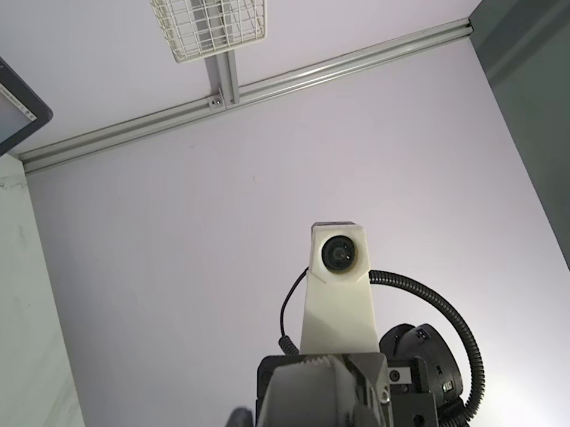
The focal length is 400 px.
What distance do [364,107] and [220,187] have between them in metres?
0.337

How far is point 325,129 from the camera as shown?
82.1cm

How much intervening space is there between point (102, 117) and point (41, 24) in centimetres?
24.9

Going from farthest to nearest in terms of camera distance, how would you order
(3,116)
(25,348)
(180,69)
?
1. (180,69)
2. (25,348)
3. (3,116)

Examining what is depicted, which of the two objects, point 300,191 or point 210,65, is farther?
point 300,191

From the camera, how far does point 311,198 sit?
79.8 centimetres

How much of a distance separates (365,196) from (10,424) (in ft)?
2.076

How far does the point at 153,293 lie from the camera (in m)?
0.754

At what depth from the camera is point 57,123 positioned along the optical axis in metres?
0.712

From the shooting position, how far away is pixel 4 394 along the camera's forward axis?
50.5cm

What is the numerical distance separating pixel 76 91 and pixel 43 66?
0.079 m

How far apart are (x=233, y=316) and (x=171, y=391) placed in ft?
0.518

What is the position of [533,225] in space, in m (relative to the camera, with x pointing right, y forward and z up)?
(0.518, 0.803, -0.024)

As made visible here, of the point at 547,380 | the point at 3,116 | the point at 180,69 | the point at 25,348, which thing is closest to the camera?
the point at 3,116

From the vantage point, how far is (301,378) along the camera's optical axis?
0.099 metres

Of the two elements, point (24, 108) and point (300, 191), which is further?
point (300, 191)

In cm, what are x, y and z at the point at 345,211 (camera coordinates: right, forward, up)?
(12.2, 79.3, 0.5)

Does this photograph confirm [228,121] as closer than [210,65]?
No

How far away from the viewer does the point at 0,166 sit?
662mm

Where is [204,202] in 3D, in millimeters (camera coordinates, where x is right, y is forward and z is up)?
(-154, 787, 20)

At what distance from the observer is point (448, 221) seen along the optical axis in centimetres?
79.9

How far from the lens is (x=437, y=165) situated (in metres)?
0.817

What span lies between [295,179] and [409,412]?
0.598 m
